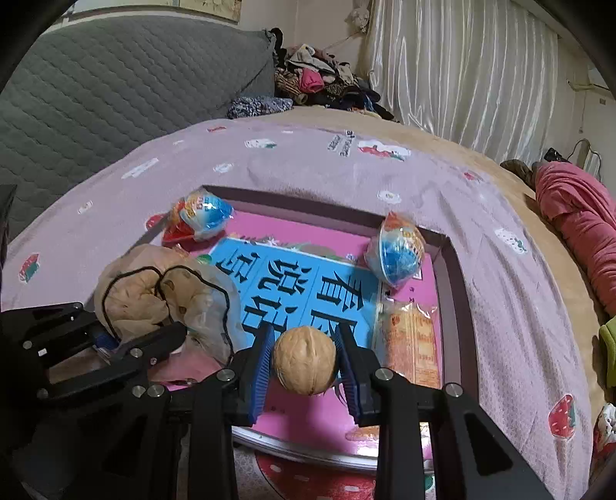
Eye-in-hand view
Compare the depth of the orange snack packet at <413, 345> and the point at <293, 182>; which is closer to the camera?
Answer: The orange snack packet at <413, 345>.
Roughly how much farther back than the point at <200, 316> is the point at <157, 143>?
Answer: Just about 34.4 centimetres.
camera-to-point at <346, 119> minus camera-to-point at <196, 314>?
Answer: Looks like 77.0 centimetres.
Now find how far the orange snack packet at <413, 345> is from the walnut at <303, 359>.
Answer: roughly 8.1 centimetres
